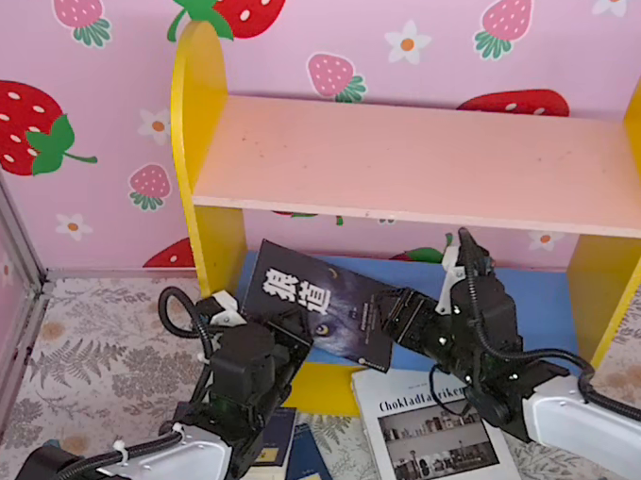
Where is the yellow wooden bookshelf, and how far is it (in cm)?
(236, 157), 79.3 cm
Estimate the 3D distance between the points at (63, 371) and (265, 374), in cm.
52.0
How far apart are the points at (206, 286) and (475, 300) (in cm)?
34.2
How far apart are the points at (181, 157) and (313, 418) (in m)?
0.476
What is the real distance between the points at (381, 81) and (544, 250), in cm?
45.0
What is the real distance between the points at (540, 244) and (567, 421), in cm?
67.4
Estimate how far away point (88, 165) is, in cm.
110.1
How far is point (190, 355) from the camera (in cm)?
113.0
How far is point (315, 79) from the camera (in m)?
1.006
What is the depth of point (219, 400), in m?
0.739
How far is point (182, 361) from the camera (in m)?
1.121
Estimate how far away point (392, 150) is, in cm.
80.4
